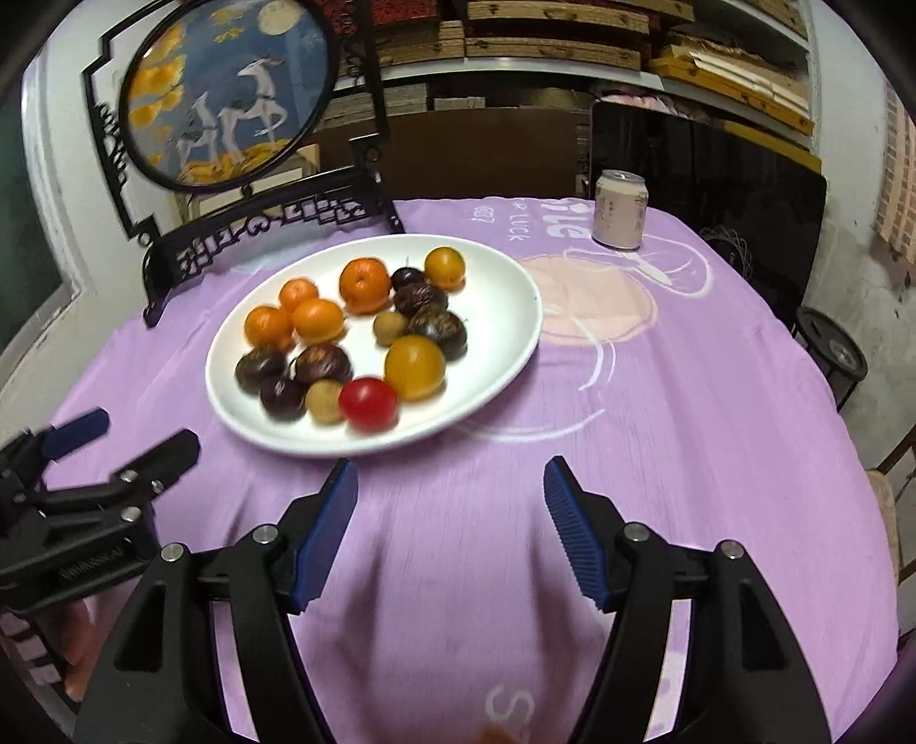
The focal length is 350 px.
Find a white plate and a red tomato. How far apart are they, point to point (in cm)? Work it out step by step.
White plate: pixel (497, 303), depth ≈ 27.4 cm
Red tomato: pixel (367, 401), depth ≈ 18.4 cm
Difference across the image ≈ 10.7 cm
Depth difference = 27.4 - 18.4 = 9.0 cm
Total distance = √(difference across the image² + depth difference²) = √(10.7² + 9.0²) = 14.0 cm
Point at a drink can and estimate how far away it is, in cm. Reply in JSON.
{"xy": [622, 194], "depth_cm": 32.6}
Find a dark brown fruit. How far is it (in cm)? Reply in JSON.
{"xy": [262, 363], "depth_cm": 21.6}
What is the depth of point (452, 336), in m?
0.228
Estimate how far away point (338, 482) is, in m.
0.100
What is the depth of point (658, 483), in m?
0.164
